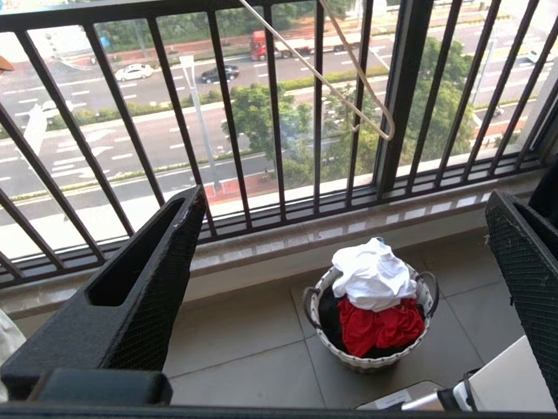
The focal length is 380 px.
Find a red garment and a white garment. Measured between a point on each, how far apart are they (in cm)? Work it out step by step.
Red garment: pixel (383, 329), depth ~ 114.1 cm
White garment: pixel (375, 283), depth ~ 115.2 cm
Difference across the image ~ 14.2 cm
Depth difference = 115.2 - 114.1 = 1.1 cm
Total distance = sqrt(difference across the image**2 + depth difference**2) = sqrt(14.2**2 + 1.1**2) = 14.2 cm
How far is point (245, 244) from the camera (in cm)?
145.9
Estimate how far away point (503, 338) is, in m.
1.486
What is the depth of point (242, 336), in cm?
151.4
